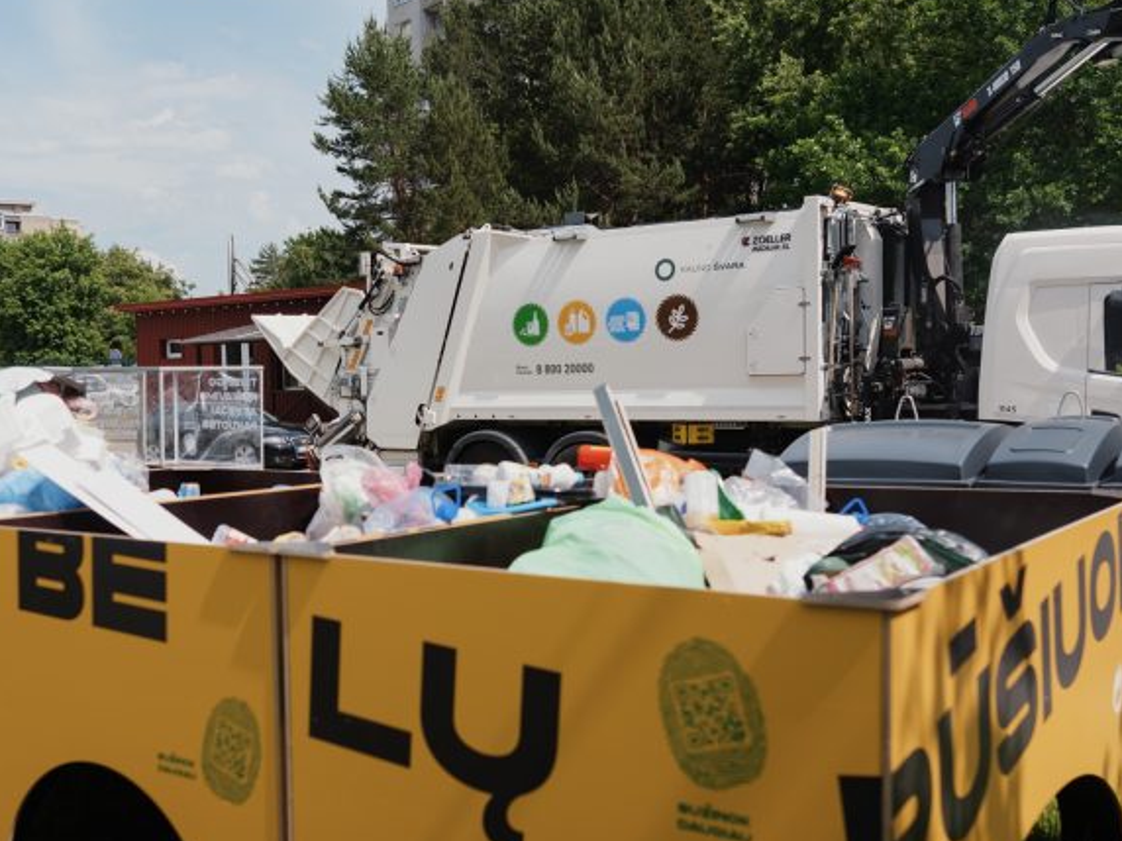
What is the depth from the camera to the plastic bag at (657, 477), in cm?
368.0
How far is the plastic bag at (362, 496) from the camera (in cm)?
364.6
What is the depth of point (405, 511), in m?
3.389
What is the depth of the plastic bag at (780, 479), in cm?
383.6
